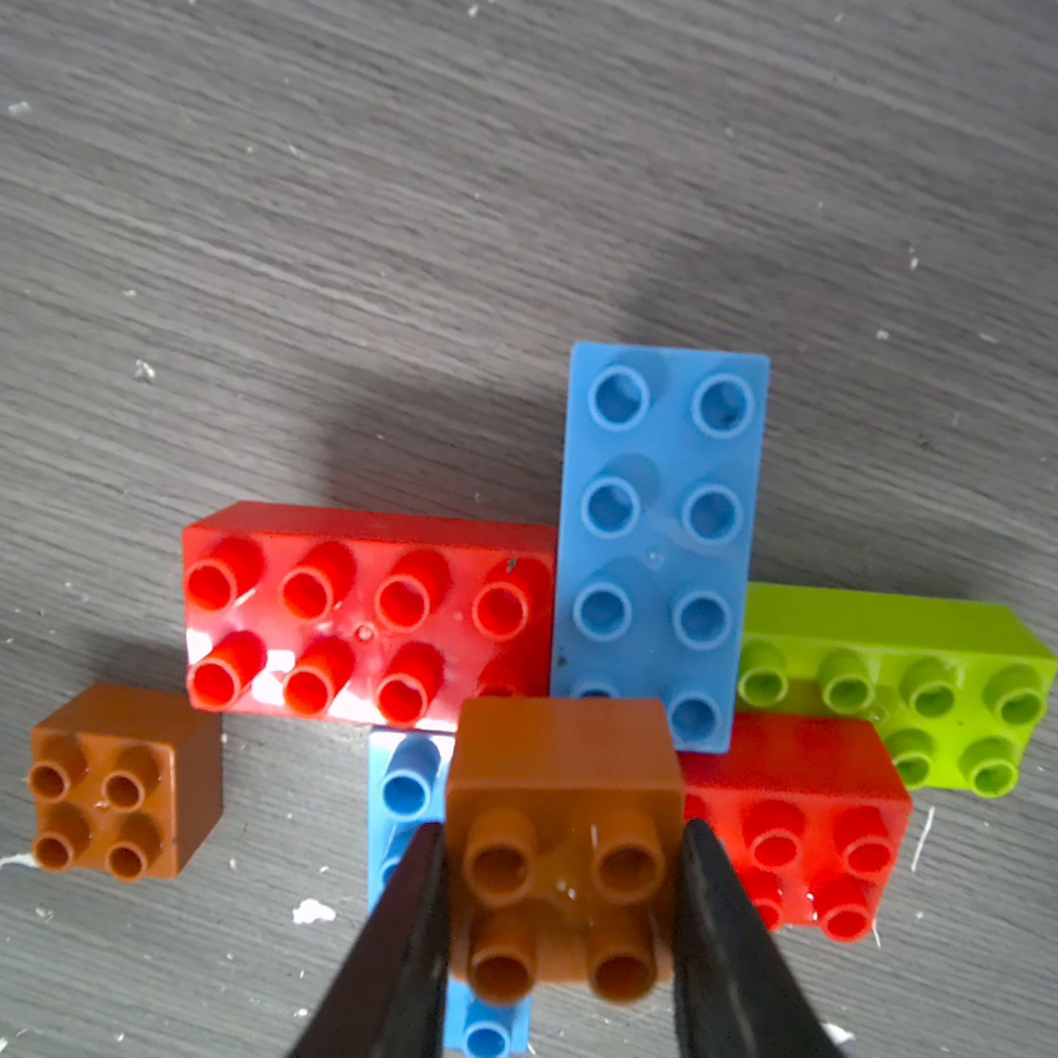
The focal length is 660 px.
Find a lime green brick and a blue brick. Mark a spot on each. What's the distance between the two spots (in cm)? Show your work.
Lime green brick: at (938, 670), depth ≈ 12.1 cm
Blue brick: at (665, 413), depth ≈ 10.4 cm
Difference in the image plane ≈ 6.8 cm
Depth difference = 12.1 - 10.4 = 1.7 cm
Straight-line distance = √(difference in the image plane² + depth difference²) = √(6.8² + 1.7²) = 7.0 cm
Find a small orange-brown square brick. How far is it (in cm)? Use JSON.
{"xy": [126, 751], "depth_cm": 14.2}
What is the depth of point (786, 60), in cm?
12.7
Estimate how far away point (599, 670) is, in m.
0.110
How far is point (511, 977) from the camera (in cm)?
8.5
